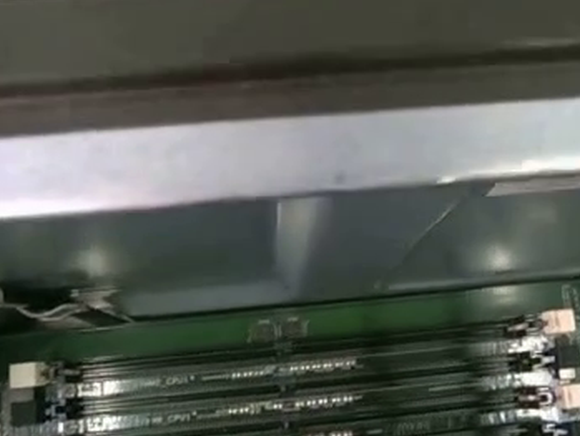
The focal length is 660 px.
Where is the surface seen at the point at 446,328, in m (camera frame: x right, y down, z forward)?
(0.048, 0.034, 0.199)

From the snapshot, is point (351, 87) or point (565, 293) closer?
point (351, 87)

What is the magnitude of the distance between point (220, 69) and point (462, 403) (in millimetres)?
165

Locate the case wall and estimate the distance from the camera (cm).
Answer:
(276, 157), 5.4 cm

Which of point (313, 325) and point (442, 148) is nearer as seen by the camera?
point (442, 148)

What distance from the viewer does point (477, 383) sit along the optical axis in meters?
0.195

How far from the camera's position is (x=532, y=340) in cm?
19.1

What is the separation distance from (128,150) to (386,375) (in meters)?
0.158

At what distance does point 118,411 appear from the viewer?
0.191 m

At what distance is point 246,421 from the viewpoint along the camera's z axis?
0.192 metres

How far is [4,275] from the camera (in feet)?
0.488

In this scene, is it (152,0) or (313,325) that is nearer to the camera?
(152,0)

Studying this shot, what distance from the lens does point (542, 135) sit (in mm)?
55

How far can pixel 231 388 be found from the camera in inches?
7.64

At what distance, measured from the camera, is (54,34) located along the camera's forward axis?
2.08 inches

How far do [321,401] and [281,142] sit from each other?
15.2 centimetres

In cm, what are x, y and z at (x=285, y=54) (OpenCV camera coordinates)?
(0.0, -1.3, 5.5)

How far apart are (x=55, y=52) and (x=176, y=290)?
13.2cm
